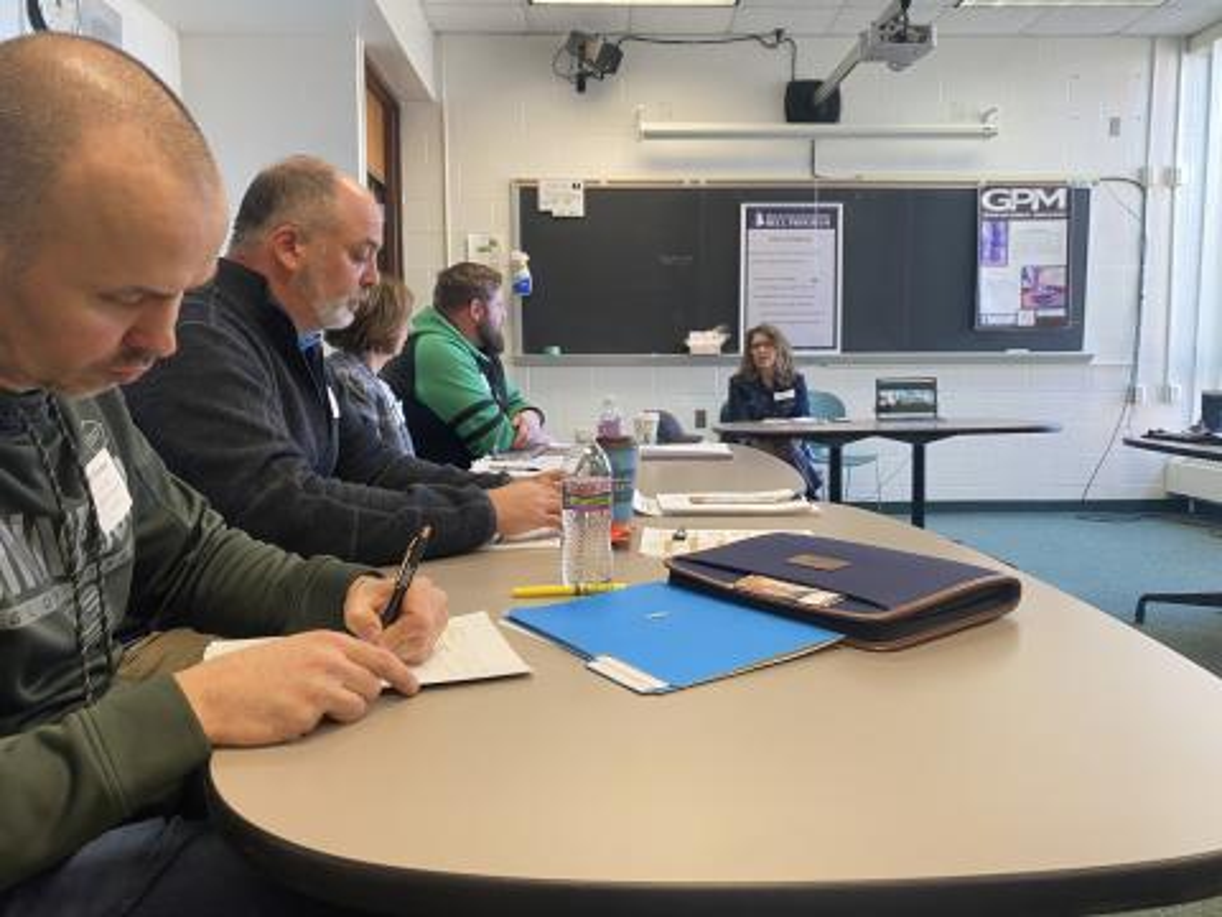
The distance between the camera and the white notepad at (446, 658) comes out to one hundred thirty-one centimetres.
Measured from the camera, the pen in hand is one hundred thirty-nine centimetres away.
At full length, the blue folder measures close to twenty-nine centimetres.
